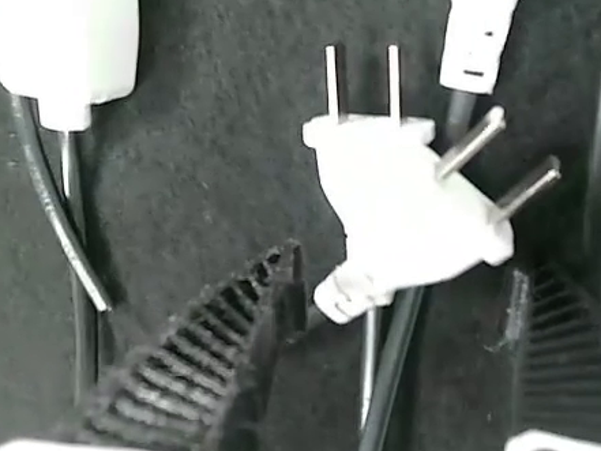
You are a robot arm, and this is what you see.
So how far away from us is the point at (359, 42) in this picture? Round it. approx. 12 centimetres
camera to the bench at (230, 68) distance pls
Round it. approx. 13 centimetres
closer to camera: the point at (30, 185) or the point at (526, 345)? the point at (526, 345)
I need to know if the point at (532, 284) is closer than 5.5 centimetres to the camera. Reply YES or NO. NO
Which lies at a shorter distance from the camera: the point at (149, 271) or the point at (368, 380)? the point at (368, 380)
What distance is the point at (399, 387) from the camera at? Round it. approx. 13 centimetres
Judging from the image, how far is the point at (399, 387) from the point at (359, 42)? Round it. approx. 7 centimetres
